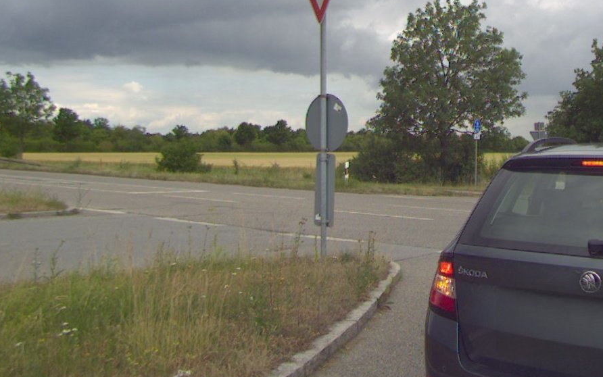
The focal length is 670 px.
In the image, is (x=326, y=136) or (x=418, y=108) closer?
(x=326, y=136)

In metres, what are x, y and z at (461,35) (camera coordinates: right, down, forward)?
(7.19, -6.60, 28.91)

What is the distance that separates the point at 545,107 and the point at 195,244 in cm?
3960

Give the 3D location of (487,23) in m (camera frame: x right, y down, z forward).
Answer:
(8.66, -7.38, 29.80)

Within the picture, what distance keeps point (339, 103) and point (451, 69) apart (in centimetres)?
2342

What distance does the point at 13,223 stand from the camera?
11224 mm

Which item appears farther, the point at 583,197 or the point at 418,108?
the point at 418,108

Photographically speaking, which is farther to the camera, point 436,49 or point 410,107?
point 436,49

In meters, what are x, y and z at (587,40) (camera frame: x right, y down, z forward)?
(18.72, -9.24, 41.02)

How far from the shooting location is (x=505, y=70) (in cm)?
3026

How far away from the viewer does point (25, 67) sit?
52622mm

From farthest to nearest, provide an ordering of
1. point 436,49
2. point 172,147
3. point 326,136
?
point 172,147, point 436,49, point 326,136

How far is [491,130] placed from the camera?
2931 cm

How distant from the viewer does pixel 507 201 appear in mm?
3297

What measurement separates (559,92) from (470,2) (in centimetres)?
1468

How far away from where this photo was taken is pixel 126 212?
13.0 m

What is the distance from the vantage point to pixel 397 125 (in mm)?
32931

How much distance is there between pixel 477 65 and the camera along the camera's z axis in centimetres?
2918

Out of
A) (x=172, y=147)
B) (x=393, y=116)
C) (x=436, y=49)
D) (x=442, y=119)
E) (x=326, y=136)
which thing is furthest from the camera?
(x=172, y=147)

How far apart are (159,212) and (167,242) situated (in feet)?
12.7

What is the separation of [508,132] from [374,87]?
7.07 meters

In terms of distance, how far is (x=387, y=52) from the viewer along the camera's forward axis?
31222mm

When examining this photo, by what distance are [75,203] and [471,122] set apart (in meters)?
18.0
